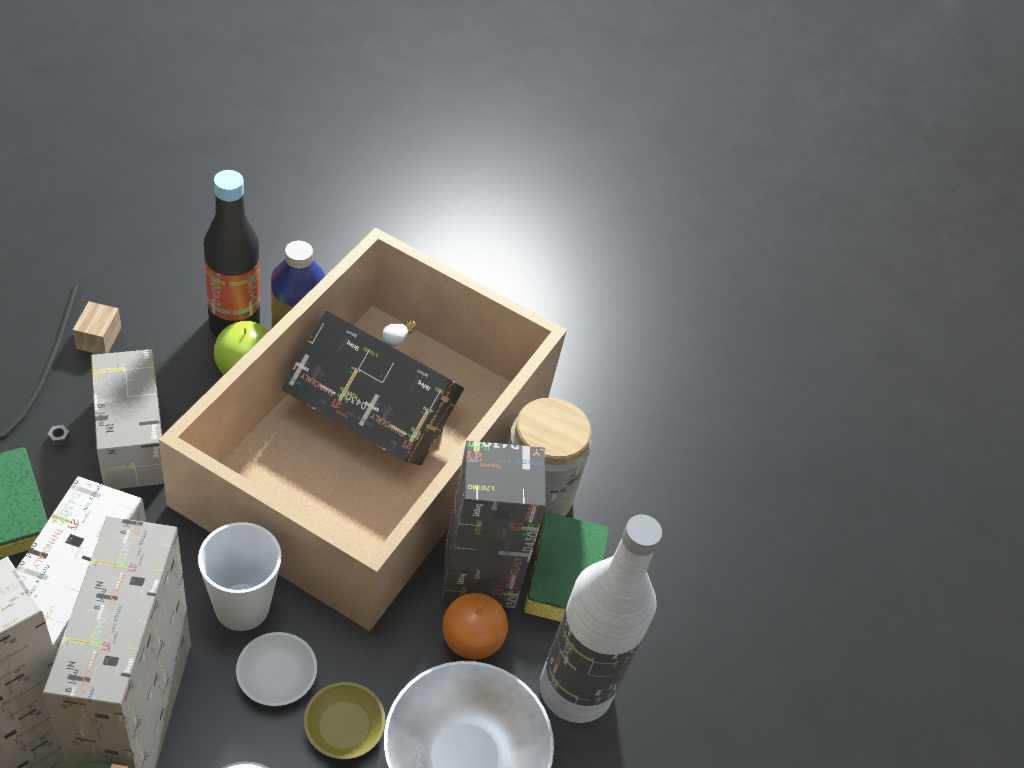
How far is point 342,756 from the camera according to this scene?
115.8 cm

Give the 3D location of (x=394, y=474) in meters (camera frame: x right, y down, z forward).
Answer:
(-0.131, 0.101, 1.380)

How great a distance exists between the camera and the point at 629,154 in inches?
70.47

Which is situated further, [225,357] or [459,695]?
[225,357]

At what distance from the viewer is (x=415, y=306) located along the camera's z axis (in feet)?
4.883

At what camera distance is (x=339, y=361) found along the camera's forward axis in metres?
1.353

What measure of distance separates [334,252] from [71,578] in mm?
572

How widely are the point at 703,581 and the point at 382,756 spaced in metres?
0.401

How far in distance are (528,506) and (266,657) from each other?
31.0cm

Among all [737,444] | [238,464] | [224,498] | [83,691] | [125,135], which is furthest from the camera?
[125,135]

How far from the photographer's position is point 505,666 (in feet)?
4.127

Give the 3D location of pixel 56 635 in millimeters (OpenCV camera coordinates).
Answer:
(-418, 231, 1137)

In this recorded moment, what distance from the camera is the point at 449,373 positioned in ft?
4.864

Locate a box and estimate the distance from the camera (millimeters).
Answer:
(494, 521), 1170 millimeters

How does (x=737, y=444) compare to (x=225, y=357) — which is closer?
(x=225, y=357)

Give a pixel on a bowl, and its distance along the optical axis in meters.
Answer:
(344,720), 1.193 meters

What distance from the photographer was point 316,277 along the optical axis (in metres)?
1.394

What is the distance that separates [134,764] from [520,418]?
0.500 metres

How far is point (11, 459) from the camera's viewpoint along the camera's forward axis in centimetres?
129.1
